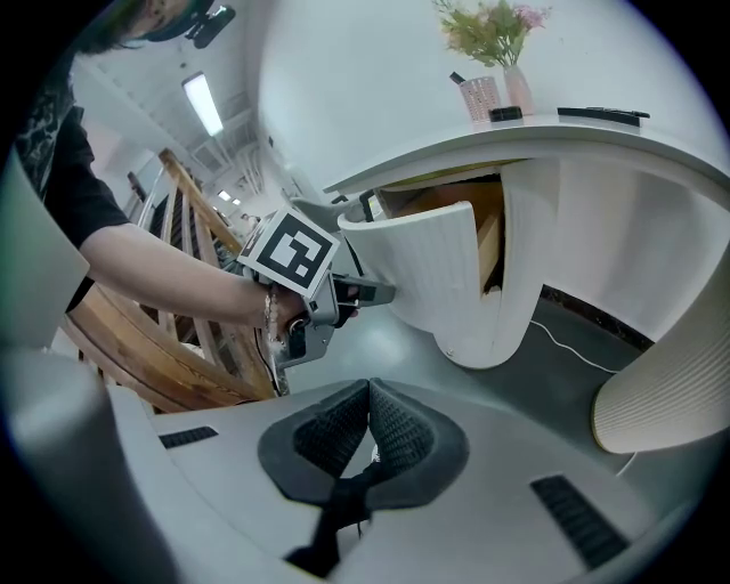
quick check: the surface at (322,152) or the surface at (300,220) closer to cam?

The surface at (300,220)

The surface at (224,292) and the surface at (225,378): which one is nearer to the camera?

The surface at (224,292)

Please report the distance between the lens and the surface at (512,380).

Approximately 19.3 inches

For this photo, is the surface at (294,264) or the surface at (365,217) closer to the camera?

The surface at (294,264)

